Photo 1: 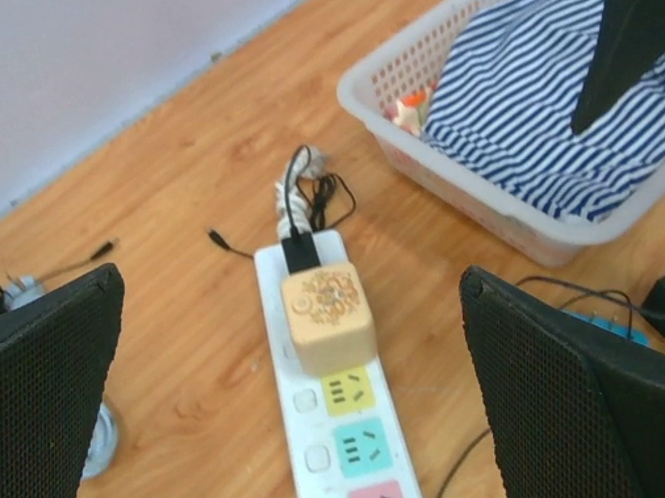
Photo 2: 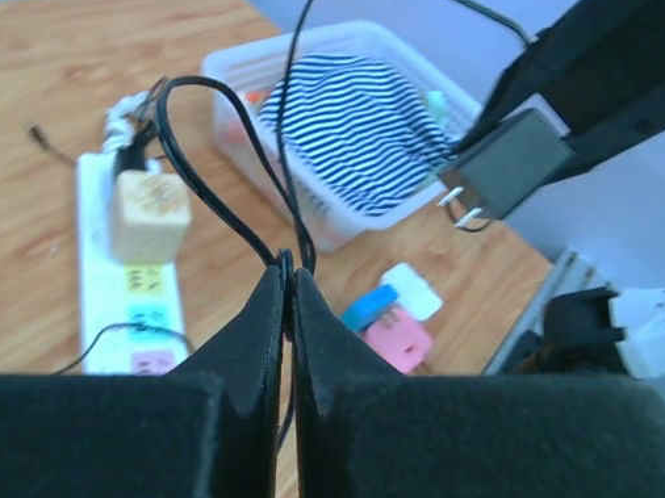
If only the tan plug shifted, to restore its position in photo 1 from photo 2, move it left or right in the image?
right

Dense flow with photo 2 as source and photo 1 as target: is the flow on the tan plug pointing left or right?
right

